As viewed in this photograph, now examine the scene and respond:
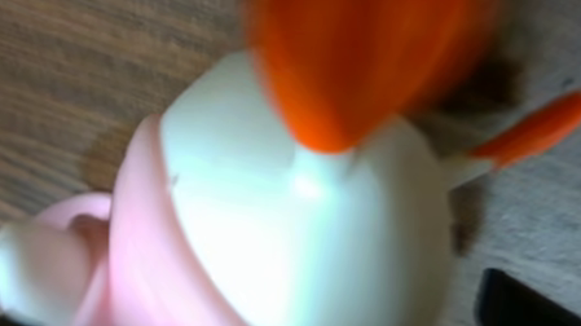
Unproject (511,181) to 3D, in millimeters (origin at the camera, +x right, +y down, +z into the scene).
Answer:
(47, 4, 88)

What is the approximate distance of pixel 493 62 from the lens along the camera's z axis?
73mm

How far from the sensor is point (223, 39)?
0.257 ft

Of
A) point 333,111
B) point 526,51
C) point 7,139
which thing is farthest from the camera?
point 7,139

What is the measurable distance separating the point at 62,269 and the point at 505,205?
0.280 feet

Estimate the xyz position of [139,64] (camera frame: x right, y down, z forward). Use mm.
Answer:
(-30, -20, 84)

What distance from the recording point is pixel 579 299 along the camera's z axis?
10.6 cm

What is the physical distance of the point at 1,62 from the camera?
8.9cm

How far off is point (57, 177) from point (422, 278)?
9.2cm

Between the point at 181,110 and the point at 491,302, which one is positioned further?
the point at 491,302

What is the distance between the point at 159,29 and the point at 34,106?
39 millimetres

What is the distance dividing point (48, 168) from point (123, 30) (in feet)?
0.15

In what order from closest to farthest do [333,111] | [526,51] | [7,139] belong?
[333,111], [526,51], [7,139]

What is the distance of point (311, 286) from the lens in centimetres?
5.4

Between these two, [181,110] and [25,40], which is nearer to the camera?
[181,110]

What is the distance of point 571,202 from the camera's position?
0.09 metres

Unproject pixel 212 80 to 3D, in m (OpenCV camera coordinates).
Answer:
(-0.012, -0.013, 0.065)

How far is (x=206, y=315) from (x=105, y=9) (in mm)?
59

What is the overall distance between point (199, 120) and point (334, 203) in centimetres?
2.3

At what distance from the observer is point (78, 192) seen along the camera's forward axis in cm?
10.9

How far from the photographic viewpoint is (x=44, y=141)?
101 mm

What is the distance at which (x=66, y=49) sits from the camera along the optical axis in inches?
3.33
